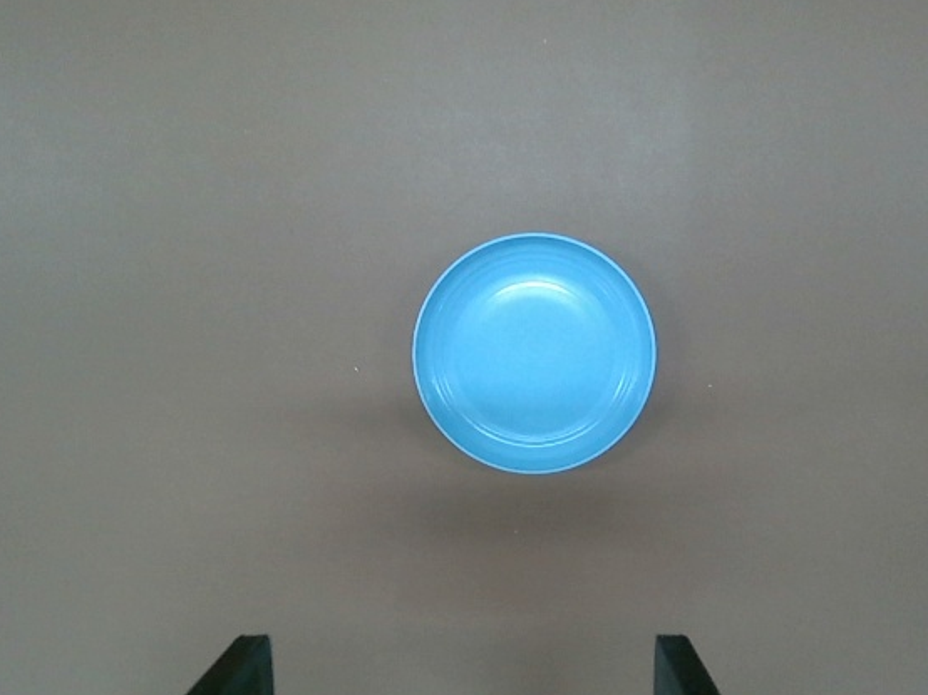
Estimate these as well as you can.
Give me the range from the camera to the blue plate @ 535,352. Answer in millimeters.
543 millimeters.
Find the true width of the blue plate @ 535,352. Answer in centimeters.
19.8 centimeters.
